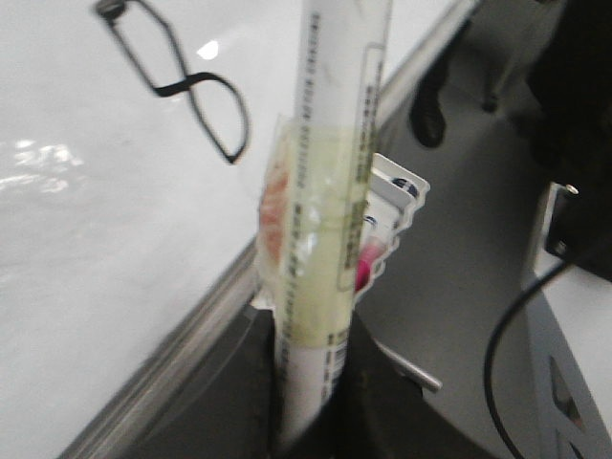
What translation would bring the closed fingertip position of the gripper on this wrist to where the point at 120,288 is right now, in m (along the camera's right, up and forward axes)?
(-0.071, 0.003, 0.066)

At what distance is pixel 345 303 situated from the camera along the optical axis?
92 millimetres

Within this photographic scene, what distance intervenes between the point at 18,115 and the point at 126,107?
0.04 m

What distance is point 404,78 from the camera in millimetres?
333

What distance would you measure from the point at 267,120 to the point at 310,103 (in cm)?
16.3

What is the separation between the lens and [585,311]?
38.5 cm

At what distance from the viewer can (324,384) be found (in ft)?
0.31

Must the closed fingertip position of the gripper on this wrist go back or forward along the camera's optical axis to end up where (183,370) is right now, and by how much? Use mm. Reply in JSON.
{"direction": "forward", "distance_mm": 76}

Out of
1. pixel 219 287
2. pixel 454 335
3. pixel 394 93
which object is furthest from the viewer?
pixel 454 335

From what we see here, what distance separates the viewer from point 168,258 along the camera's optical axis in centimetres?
19.7

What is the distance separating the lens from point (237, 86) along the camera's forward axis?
230 millimetres

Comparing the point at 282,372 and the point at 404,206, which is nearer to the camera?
the point at 282,372

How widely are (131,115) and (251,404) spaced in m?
0.15

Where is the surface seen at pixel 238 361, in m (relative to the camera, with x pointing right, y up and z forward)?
(-0.012, -0.027, 0.086)

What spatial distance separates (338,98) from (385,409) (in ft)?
0.17

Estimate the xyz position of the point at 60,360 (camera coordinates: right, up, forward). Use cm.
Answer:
(-8.5, -5.2, 16.5)

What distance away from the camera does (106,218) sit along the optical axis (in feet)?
0.59

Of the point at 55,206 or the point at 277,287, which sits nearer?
the point at 277,287

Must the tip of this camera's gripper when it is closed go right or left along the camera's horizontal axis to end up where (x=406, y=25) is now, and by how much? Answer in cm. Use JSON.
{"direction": "right", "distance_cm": 7.4}

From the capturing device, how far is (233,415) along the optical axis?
0.230 feet

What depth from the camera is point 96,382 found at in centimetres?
17.3

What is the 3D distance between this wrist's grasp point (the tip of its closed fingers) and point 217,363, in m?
0.10

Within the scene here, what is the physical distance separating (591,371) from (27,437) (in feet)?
1.26

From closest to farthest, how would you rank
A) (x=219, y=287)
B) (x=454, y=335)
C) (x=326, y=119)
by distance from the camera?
(x=326, y=119) → (x=219, y=287) → (x=454, y=335)

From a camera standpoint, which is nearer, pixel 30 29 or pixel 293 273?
pixel 293 273

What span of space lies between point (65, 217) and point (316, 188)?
123 millimetres

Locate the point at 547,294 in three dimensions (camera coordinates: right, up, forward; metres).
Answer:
(0.195, -0.067, 0.385)
